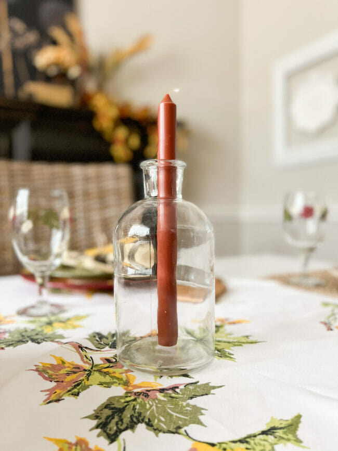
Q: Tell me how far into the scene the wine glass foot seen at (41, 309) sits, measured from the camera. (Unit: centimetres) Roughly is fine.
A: roughly 74 cm
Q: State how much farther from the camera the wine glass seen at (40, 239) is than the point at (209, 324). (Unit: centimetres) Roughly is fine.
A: roughly 18 cm
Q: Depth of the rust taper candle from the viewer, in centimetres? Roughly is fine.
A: roughly 55 cm
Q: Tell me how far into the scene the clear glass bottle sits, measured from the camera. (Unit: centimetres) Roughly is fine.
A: roughly 57 cm
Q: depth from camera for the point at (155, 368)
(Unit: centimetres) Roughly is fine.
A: roughly 53 cm
